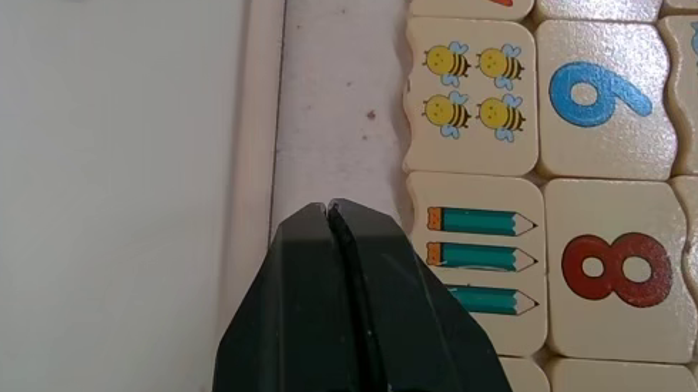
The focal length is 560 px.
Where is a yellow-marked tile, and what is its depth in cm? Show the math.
Pixel: (620, 297)
Opposite edges: (617, 182), (624, 360)
Size in pixels = sqrt((624 - 617)^2 + (360 - 182)^2) = 178 px
Actual size: about 3.5 cm
Distance = focal length * actual size / size in pixels = 560 * 3.5 / 178 = 11.0 cm
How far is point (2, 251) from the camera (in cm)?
12.2
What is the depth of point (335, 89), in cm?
12.7
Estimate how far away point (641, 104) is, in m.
0.118
